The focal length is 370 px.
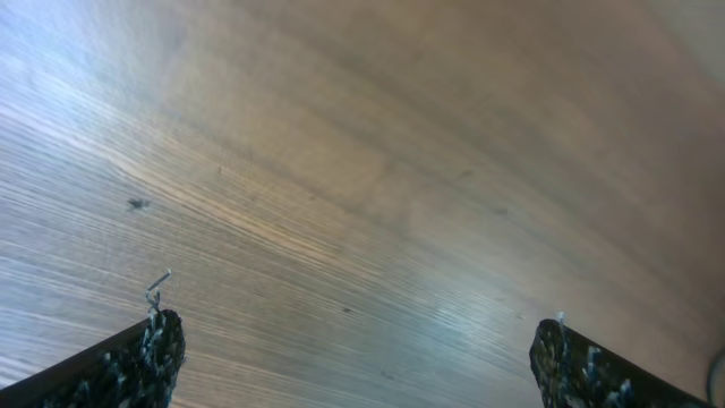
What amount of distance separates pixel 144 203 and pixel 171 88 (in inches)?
2.97

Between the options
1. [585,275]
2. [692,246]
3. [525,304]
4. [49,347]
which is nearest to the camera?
[49,347]

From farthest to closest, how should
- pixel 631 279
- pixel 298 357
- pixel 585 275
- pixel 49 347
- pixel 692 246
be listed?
pixel 692 246
pixel 631 279
pixel 585 275
pixel 298 357
pixel 49 347

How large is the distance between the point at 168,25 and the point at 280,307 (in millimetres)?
203

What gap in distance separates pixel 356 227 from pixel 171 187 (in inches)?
5.20

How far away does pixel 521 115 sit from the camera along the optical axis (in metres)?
0.336

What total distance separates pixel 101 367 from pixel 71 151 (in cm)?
20.7

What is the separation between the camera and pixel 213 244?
250mm

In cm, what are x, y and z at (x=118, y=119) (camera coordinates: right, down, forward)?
(-15.1, -5.3, 22.5)

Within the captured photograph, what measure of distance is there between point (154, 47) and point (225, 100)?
5.2 centimetres

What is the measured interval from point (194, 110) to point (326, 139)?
9.1 centimetres

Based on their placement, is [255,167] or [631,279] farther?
[631,279]

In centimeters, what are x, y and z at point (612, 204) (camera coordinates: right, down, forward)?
(26.6, -0.1, 39.0)

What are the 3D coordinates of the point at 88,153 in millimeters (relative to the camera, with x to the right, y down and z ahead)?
(-167, -31, 221)

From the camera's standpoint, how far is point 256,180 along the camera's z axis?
25.7cm

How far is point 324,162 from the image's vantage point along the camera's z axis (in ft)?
0.898

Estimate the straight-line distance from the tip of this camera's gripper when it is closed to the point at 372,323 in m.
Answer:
0.212

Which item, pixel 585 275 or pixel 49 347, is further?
pixel 585 275

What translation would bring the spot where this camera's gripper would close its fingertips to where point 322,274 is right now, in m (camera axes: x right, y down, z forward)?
(-0.030, 0.019, 0.184)

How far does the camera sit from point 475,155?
0.322 meters

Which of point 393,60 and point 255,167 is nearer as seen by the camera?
point 255,167

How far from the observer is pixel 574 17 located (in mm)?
351

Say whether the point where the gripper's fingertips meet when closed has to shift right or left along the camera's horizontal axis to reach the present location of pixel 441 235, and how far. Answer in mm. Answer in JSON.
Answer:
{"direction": "right", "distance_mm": 68}

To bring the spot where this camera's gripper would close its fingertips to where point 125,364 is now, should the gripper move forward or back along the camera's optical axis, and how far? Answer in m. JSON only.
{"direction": "back", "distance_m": 0.022}

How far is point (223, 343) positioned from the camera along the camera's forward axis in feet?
0.846

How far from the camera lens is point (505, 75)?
0.327m

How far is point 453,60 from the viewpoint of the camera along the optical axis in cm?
30.7
